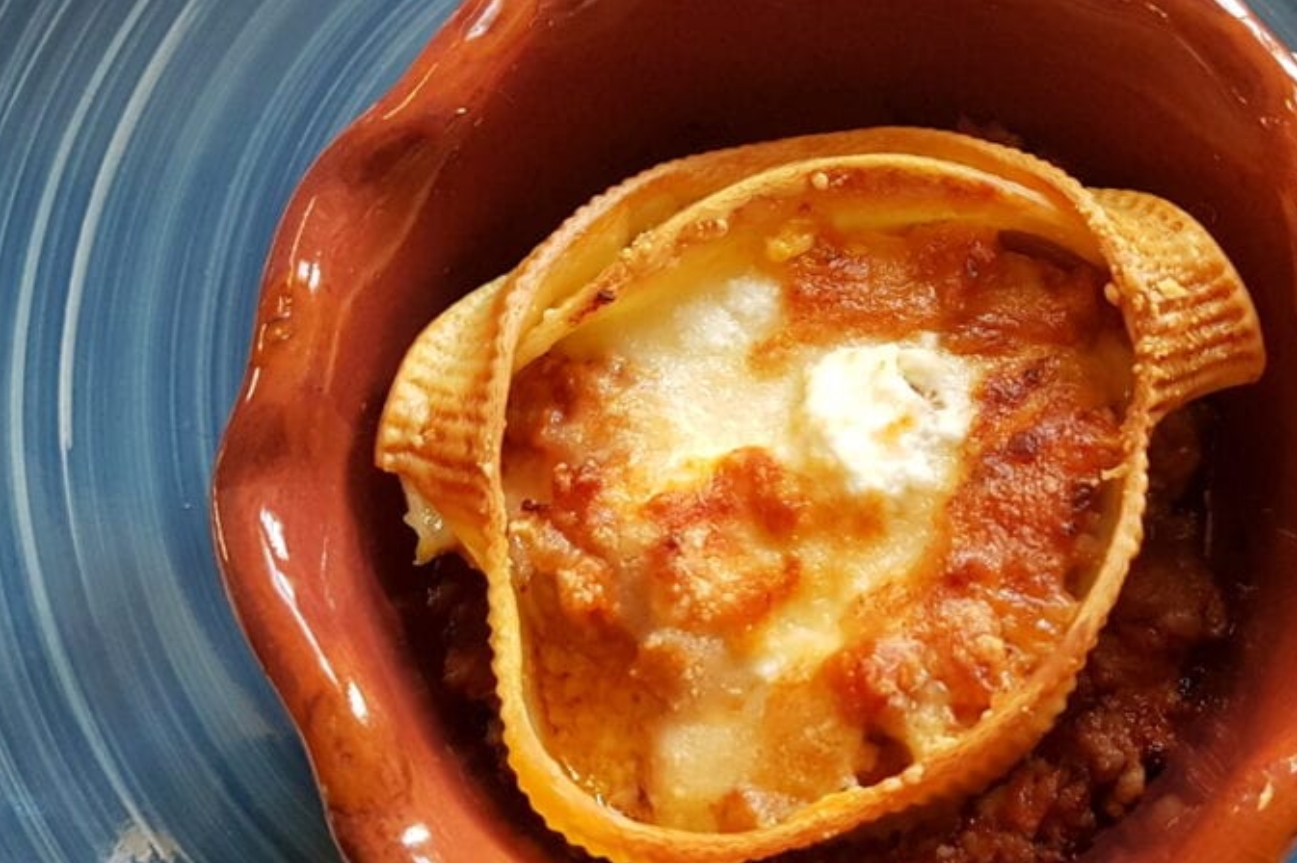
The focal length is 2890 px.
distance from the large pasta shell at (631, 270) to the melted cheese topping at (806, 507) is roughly 3.9 cm
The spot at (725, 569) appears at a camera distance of 36.9 cm.
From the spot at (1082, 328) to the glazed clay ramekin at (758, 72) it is 6.1 cm.
